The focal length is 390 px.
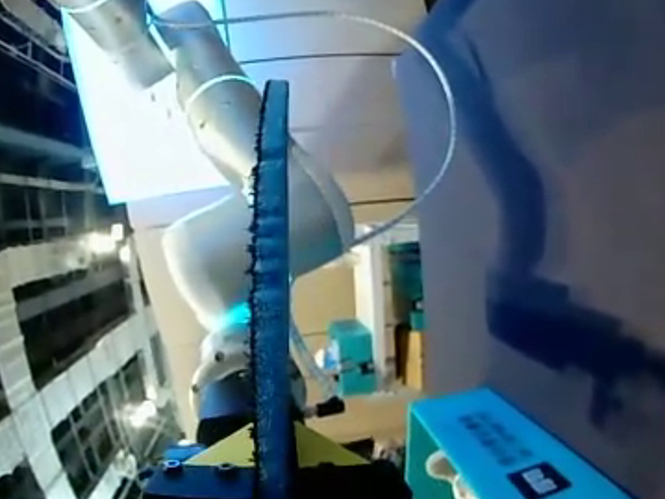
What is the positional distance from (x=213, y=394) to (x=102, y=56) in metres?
1.55

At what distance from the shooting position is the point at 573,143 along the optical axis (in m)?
0.34

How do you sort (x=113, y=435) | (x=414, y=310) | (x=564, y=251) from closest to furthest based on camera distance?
(x=564, y=251) → (x=414, y=310) → (x=113, y=435)

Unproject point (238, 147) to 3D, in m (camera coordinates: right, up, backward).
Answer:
(-0.090, 0.101, -0.368)

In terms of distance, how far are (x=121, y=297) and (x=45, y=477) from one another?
329.4cm

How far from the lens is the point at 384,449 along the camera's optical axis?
1.75 meters

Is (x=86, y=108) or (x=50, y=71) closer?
(x=86, y=108)

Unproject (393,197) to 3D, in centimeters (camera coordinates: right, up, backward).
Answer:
(34.3, 28.9, -215.9)

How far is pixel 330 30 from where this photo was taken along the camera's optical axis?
6.122ft

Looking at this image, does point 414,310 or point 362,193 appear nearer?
point 414,310

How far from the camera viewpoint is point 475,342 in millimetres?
620

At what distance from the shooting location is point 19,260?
3.69 metres

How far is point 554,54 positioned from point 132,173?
1586 mm

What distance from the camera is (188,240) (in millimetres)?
329

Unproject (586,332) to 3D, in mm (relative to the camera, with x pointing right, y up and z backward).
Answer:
(274, -82, -348)

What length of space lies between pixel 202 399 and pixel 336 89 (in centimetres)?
195.7

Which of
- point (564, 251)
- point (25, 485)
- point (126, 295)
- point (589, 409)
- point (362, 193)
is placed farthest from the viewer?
point (126, 295)

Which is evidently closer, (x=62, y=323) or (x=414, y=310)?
(x=414, y=310)

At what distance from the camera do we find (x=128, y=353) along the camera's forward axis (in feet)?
18.46

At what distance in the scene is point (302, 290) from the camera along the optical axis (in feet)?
7.46

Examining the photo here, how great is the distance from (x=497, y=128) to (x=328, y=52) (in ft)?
5.48

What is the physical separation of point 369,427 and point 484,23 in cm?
253.1

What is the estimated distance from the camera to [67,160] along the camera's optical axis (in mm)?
4780
